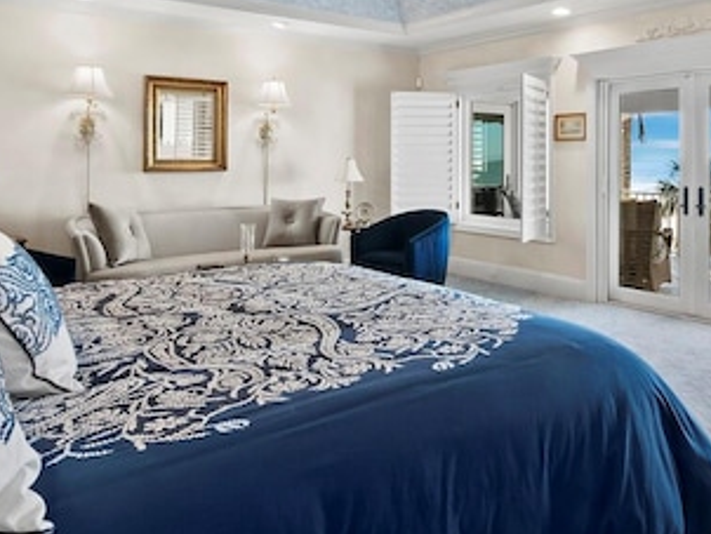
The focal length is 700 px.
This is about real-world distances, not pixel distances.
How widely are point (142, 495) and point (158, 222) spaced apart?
17.1 ft

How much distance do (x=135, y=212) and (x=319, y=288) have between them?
379 cm

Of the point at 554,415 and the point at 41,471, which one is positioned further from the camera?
the point at 554,415

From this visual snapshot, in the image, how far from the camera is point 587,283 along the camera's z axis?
5.81 metres

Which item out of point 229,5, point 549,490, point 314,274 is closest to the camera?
point 549,490

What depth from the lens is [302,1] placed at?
19.3 feet

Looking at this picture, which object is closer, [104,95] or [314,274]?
[314,274]

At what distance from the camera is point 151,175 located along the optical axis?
6.38 m

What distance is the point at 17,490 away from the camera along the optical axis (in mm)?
1156

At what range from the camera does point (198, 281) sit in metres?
2.90

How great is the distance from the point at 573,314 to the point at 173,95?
3840 mm

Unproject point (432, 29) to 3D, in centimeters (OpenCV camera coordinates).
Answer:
(72, -226, 644)

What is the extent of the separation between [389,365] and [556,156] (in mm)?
4721

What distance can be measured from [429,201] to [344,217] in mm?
839

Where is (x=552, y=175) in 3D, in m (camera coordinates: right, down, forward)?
(1.74, -0.80, 6.00)

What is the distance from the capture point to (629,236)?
5578 mm

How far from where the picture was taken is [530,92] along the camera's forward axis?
5775mm

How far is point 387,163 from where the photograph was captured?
24.4ft

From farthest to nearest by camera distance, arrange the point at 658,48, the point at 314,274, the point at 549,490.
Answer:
the point at 658,48
the point at 314,274
the point at 549,490

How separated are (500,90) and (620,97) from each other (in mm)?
1373

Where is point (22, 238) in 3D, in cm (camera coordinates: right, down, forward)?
(-243, -28, 598)

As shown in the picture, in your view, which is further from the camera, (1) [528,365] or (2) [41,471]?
(1) [528,365]

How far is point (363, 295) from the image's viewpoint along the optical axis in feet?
8.16
